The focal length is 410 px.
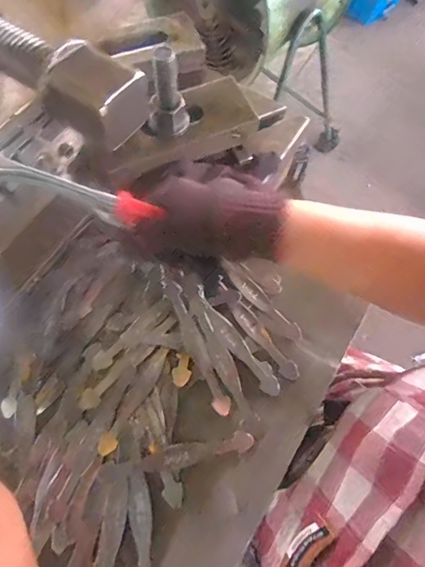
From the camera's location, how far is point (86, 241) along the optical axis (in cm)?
48.4

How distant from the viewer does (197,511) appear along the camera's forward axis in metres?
0.399

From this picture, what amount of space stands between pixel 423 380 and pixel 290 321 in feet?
0.571

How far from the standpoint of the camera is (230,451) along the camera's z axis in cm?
41.7

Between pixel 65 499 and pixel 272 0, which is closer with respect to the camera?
pixel 65 499

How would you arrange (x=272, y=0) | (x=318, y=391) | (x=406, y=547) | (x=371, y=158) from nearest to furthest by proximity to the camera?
(x=406, y=547) → (x=318, y=391) → (x=272, y=0) → (x=371, y=158)

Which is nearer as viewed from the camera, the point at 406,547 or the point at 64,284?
the point at 406,547

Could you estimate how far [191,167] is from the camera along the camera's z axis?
50.0 centimetres

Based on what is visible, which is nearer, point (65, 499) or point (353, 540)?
point (353, 540)

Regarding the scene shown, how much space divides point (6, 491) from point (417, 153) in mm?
1685

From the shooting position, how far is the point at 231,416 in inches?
16.91

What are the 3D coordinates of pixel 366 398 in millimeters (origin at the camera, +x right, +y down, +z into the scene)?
(118, 87, 332)

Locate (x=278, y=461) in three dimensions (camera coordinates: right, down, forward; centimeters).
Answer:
(6.2, 16.7, 41.6)

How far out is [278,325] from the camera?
46.6cm

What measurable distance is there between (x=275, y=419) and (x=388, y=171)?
144.9 centimetres

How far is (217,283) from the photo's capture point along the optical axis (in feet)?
1.569

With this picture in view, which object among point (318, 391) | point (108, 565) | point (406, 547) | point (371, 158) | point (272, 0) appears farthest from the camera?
point (371, 158)

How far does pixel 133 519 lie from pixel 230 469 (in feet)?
0.320

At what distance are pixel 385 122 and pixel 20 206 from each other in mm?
1472

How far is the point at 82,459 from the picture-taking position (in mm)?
412

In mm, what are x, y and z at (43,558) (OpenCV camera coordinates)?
(-146, 235, 378)

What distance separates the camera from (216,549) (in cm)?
38.9

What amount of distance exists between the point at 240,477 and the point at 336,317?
19.1 cm
